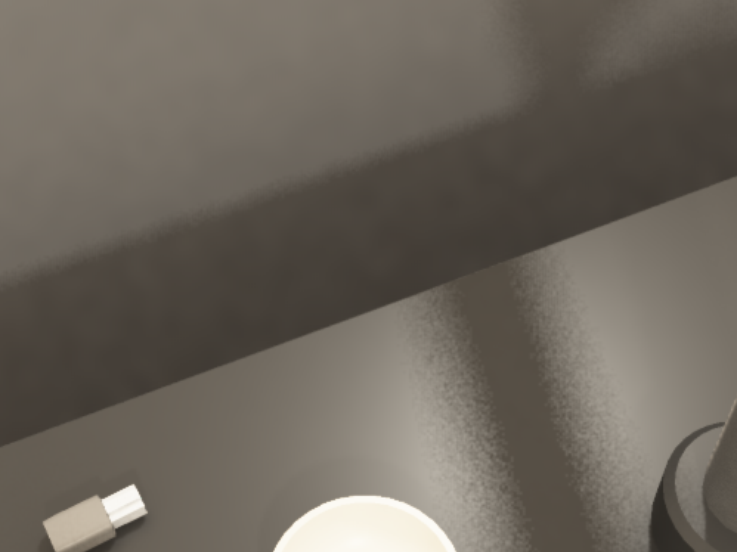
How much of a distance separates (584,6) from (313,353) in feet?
1.34

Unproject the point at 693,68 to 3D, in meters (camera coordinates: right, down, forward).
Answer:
(0.260, -0.166, 0.940)

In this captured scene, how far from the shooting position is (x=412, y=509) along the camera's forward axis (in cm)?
47.1

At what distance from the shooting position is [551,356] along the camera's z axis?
21.38 inches

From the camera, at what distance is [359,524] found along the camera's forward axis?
0.48 meters

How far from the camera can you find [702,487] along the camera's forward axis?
46.1cm

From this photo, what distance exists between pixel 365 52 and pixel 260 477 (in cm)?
36.0

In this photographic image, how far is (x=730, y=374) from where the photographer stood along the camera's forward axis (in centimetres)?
53.5

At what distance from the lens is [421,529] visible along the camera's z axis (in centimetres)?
46.9

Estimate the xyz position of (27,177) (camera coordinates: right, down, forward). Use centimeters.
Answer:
(-21.4, -6.2, 73.2)

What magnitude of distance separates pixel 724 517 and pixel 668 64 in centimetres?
54.9

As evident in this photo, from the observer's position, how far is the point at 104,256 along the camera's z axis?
813 mm

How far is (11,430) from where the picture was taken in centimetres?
91.2
